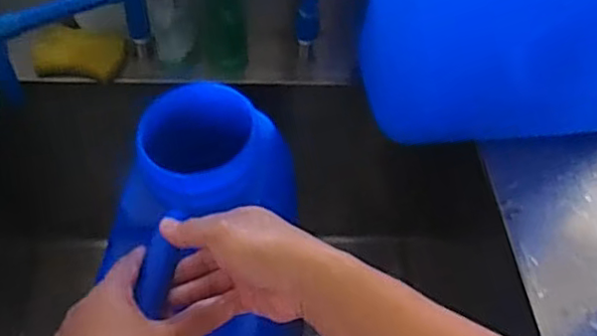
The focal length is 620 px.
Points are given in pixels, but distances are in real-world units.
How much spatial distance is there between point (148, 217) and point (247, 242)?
185 mm

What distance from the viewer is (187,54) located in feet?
2.45

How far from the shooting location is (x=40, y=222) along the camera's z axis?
3.098ft

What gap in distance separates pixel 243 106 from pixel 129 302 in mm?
225

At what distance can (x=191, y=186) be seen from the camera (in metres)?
0.56

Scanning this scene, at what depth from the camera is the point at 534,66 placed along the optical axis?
1.925 feet

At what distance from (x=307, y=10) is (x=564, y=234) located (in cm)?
37.7

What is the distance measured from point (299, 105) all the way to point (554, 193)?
56.5 centimetres

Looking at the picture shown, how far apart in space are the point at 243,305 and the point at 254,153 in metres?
0.16

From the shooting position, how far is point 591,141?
29.39 inches

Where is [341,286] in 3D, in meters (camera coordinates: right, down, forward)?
(0.026, 0.073, 0.400)

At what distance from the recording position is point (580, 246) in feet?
2.19

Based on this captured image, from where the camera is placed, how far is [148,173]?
1.869 feet

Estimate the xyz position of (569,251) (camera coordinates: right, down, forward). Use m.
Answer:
(0.281, 0.083, 0.663)

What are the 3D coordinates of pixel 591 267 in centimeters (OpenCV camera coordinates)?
(29.7, 9.8, 65.0)

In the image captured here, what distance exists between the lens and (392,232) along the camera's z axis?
112.4cm

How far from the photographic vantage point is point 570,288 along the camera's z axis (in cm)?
63.8

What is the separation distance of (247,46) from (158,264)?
1.213ft
